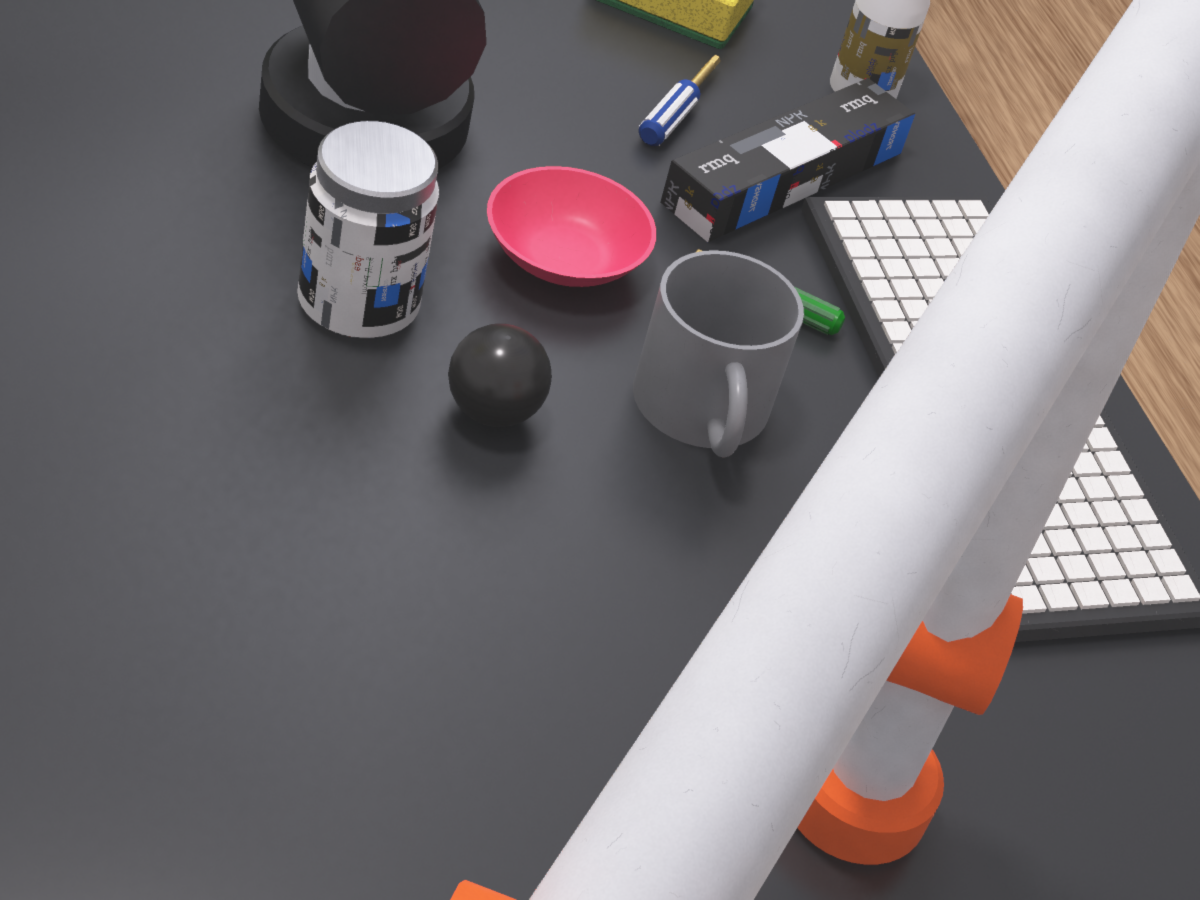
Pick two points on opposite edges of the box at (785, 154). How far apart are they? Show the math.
True size ≈ 5.5 cm
Opposite edges: (770, 119), (804, 197)
Size in the image = √((804 - 770)² + (197 - 119)²) = 85 px
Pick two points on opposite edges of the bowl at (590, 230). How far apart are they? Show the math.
True size ≈ 10.2 cm
Opposite edges: (487, 213), (654, 241)
Size in the image = √((654 - 487)² + (241 - 213)²) = 169 px
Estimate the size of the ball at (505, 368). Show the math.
True size ≈ 5.5 cm
Opposite edges: (463, 411), (535, 339)
Size in the image = √((535 - 463)² + (411 - 339)²) = 102 px
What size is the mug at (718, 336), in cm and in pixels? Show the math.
True size ≈ 11.1 cm
Opposite edges: (682, 441), (747, 256)
Size in the image = √((747 - 682)² + (441 - 256)²) = 196 px
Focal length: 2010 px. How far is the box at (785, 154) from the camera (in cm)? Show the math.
Distance from the camera = focal length · true size / size in the image = 2010 · 5.5 / 85 = 130.1 cm
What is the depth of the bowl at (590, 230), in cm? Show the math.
Distance from the camera = focal length · true size / size in the image = 2010 · 10.2 / 169 = 121.3 cm
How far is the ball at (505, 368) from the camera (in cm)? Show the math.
Distance from the camera = focal length · true size / size in the image = 2010 · 5.5 / 102 = 108.4 cm
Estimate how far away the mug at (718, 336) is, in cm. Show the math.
Distance from the camera = focal length · true size / size in the image = 2010 · 11.1 / 196 = 113.8 cm
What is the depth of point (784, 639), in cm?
46.6
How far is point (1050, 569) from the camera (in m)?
1.093
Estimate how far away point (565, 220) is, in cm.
124.3
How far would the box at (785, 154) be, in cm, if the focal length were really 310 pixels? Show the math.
Distance from the camera = focal length · true size / size in the image = 310 · 5.5 / 85 = 20.1 cm
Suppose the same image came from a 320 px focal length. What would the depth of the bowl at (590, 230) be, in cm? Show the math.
Distance from the camera = focal length · true size / size in the image = 320 · 10.2 / 169 = 19.3 cm
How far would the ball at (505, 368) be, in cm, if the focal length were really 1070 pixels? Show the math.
Distance from the camera = focal length · true size / size in the image = 1070 · 5.5 / 102 = 57.7 cm
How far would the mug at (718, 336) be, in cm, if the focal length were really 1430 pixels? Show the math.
Distance from the camera = focal length · true size / size in the image = 1430 · 11.1 / 196 = 81.0 cm
